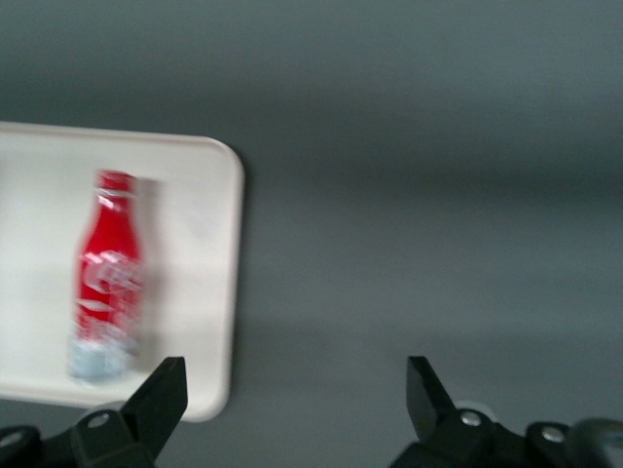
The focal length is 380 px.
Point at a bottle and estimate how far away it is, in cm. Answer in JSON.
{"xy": [104, 343], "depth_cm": 32.4}
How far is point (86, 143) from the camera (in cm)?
37.3
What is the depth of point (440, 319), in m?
0.356
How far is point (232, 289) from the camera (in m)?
0.365
